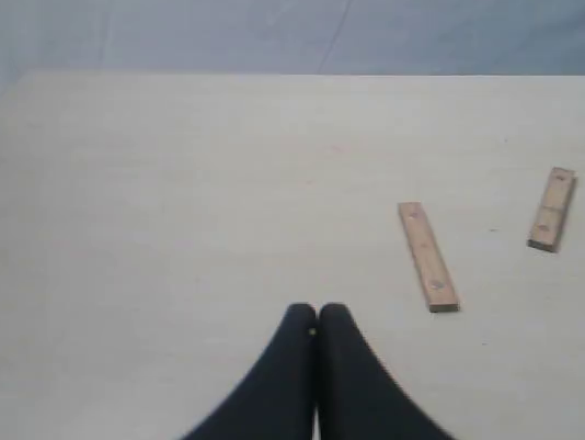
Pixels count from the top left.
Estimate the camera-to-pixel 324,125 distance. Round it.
56 cm
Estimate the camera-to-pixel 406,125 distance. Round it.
55 cm
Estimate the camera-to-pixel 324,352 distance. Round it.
9 cm
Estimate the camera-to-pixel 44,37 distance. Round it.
72 cm
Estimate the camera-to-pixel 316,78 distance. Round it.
66 cm
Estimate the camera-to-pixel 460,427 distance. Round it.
28 cm
